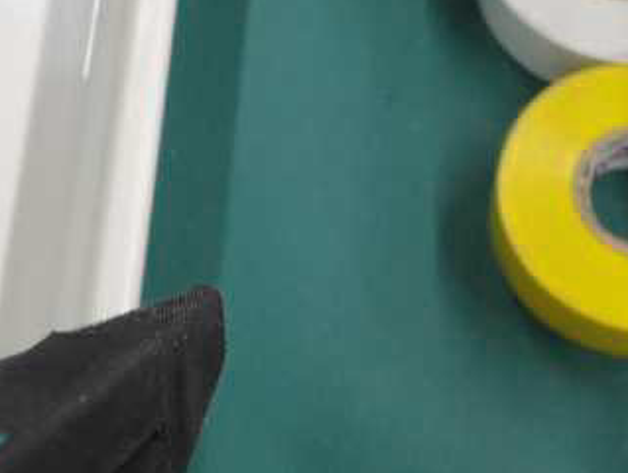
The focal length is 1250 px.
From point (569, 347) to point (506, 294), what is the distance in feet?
0.067

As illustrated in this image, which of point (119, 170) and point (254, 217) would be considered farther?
point (254, 217)

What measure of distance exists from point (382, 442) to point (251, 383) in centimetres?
3.5

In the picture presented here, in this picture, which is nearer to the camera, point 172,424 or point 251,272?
point 172,424

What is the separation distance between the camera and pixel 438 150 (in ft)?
1.076

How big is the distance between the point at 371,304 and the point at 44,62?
0.359 feet

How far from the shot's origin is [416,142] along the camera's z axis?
12.94 inches

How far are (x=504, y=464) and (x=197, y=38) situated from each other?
140 millimetres

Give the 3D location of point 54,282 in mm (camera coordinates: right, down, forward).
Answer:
(-63, 11, 312)

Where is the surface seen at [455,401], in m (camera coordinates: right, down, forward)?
(0.034, 0.040, 0.300)

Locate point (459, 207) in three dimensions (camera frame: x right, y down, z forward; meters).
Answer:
(0.037, -0.007, 0.321)

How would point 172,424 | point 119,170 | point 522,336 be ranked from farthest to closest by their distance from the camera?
point 522,336 → point 119,170 → point 172,424

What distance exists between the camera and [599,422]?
298 mm

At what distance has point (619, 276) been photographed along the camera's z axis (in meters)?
0.292

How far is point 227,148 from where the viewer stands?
32.8 centimetres

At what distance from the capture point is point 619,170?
0.324 m

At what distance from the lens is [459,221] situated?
320 millimetres

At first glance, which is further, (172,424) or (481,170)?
(481,170)

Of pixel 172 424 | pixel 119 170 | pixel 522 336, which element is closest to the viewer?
pixel 172 424

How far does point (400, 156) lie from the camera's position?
327 mm

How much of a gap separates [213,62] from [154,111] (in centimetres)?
5.5

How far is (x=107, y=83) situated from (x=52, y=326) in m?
0.062

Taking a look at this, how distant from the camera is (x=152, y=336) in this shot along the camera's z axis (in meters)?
0.140
